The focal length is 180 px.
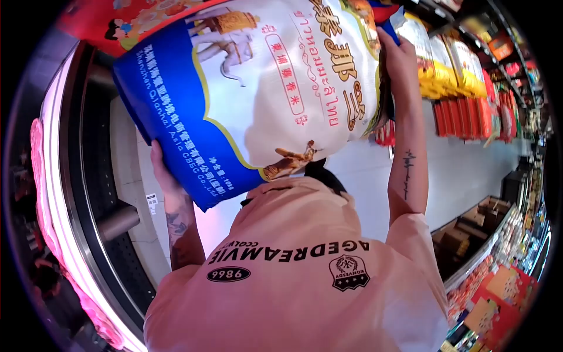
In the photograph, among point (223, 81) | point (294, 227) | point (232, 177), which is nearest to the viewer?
point (223, 81)

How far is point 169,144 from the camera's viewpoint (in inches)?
7.63

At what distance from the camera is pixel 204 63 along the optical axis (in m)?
0.15

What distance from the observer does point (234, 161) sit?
22.6cm

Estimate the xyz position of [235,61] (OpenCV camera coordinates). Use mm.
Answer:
(-52, -127, 161)

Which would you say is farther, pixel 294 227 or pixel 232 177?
pixel 294 227

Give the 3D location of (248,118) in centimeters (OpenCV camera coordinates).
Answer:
(-4.0, -7.1, 19.9)

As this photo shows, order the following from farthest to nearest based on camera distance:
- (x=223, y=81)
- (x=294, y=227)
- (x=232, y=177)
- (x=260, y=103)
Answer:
(x=294, y=227), (x=232, y=177), (x=260, y=103), (x=223, y=81)

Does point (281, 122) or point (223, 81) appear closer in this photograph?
point (223, 81)

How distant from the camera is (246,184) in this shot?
0.26 metres

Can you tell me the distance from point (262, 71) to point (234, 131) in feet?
0.25

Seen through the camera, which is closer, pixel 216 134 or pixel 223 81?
pixel 223 81

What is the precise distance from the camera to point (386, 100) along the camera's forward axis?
259 mm

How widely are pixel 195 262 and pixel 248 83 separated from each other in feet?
1.09

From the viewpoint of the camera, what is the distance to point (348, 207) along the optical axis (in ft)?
1.50

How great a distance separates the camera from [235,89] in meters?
0.18

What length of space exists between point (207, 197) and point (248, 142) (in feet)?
0.38

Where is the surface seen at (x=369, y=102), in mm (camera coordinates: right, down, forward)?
(133, -119, 240)

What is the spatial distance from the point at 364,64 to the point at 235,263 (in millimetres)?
332

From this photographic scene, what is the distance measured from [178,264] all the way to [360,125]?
43.5 centimetres

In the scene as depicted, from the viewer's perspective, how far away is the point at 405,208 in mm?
287

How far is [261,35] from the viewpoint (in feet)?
0.51

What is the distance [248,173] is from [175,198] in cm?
14.3
